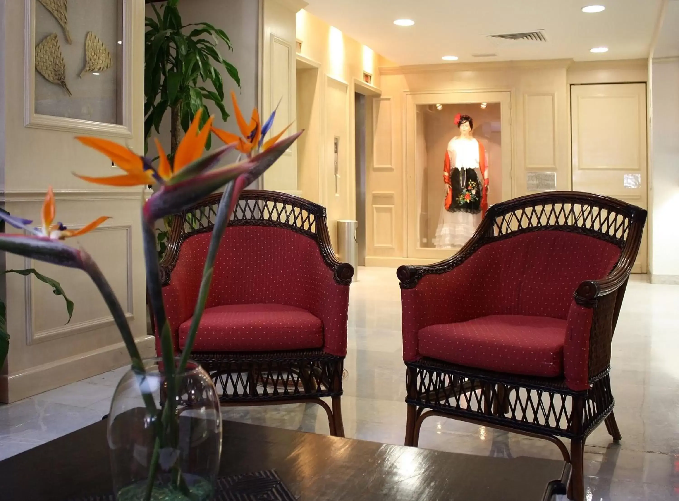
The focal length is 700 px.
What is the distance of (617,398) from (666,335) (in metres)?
1.71

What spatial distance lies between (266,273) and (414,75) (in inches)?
255

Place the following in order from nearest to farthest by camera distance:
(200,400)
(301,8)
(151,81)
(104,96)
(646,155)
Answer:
(200,400) < (104,96) < (151,81) < (301,8) < (646,155)

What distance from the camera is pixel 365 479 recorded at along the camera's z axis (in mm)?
1211

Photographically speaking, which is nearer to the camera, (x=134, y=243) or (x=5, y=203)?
(x=5, y=203)

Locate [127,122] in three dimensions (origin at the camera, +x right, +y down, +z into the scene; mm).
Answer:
(-1115, -676, 3668)

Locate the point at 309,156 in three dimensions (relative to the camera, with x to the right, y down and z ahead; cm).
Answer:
(-29, -91, 674)

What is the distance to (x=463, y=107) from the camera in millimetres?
9289

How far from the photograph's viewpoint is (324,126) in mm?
6859

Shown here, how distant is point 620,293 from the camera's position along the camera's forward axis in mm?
2334

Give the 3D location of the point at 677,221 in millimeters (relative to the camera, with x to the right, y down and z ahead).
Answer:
(3595, -304, 7391)

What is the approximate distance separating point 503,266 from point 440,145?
6986 millimetres

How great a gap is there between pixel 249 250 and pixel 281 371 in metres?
0.50

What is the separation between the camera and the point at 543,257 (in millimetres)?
2566

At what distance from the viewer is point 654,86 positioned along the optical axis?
24.2 ft

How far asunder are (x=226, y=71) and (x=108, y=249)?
2.06 metres

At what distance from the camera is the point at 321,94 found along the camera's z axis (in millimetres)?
6773

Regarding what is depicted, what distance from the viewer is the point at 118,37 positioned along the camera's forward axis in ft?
11.9

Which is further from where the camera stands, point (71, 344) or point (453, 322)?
point (71, 344)

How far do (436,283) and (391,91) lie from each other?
6725 mm

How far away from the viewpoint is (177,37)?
4.17m

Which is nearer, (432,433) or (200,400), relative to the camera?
(200,400)

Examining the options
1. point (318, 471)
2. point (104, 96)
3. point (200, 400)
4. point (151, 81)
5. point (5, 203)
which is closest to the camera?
point (200, 400)
